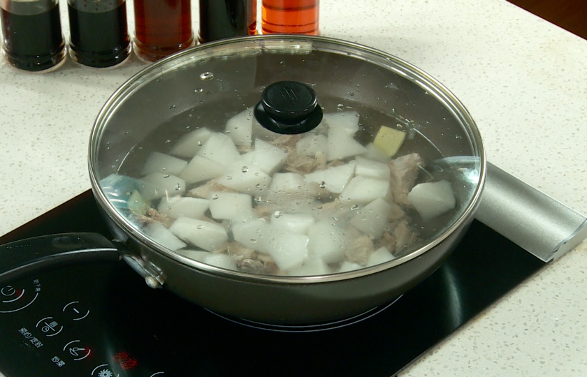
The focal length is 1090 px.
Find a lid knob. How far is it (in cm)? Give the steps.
Pixel: (288, 108)
Endpoints: (256, 105), (321, 110)
Size in pixels = √((321 − 256)² + (110 − 105)²) = 65 px
Physical size ≈ 5.1 cm
Depth = focal length × physical size / size in pixels = 1090 × 5.1 / 65 = 85.5 cm
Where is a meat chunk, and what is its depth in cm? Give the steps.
Pixel: (404, 176)
Endpoints: (397, 203), (410, 153)
Size in pixels = √((410 − 397)² + (203 − 153)²) = 52 px
Physical size ≈ 3.9 cm
Depth = focal length × physical size / size in pixels = 1090 × 3.9 / 52 = 81.8 cm
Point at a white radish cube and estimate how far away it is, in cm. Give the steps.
Pixel: (200, 233)
Endpoints: (171, 224), (226, 241)
Size in pixels = √((226 − 171)² + (241 − 224)²) = 58 px
Physical size ≈ 4.1 cm
Depth = focal length × physical size / size in pixels = 1090 × 4.1 / 58 = 77.1 cm
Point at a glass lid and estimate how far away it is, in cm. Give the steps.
Pixel: (285, 158)
Endpoints: (92, 150), (483, 164)
Size in pixels = √((483 − 92)² + (164 − 150)²) = 391 px
Physical size ≈ 30.0 cm
Depth = focal length × physical size / size in pixels = 1090 × 30.0 / 391 = 83.6 cm
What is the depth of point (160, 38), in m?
1.072
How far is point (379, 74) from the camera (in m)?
0.895
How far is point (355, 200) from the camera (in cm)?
80.3
